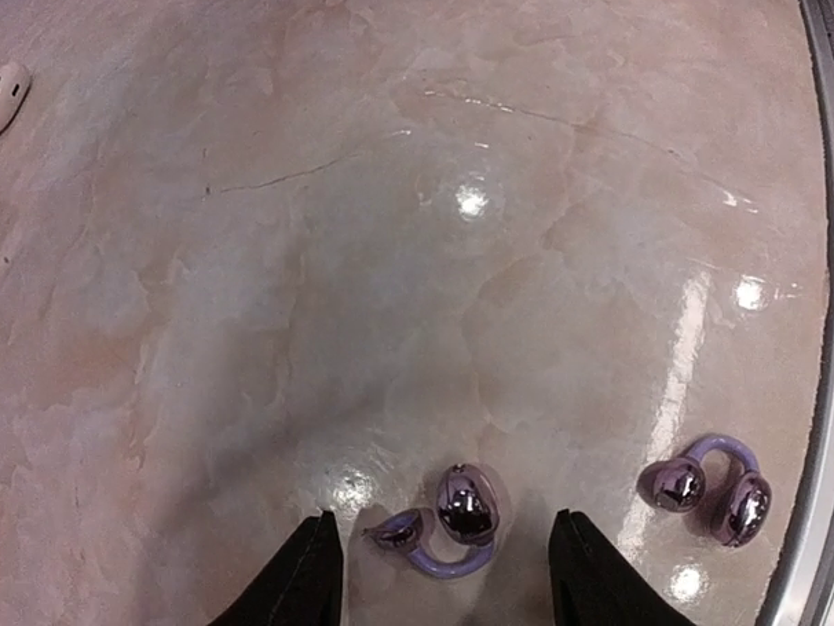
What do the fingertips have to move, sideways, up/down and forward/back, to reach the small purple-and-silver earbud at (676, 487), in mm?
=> right: 53mm, up: 6mm, forward: 4mm
